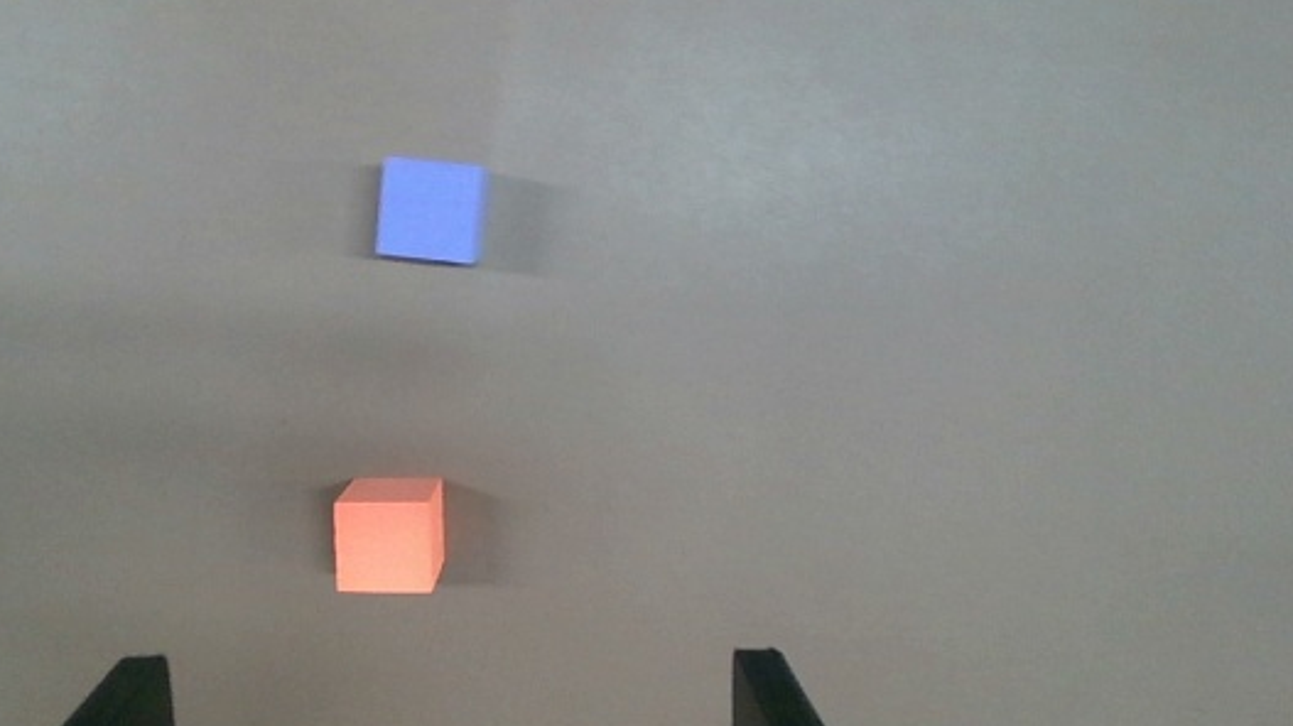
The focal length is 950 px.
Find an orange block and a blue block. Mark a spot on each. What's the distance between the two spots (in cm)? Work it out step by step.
Orange block: pixel (388, 516), depth ≈ 60.4 cm
Blue block: pixel (430, 202), depth ≈ 57.7 cm
Difference across the image ≈ 19.8 cm
Depth difference = 60.4 - 57.7 = 2.7 cm
Distance = √(difference across the image² + depth difference²) = √(19.8² + 2.7²) = 20.0 cm
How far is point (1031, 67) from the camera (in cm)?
61.3
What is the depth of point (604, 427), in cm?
65.4
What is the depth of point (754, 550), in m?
0.66
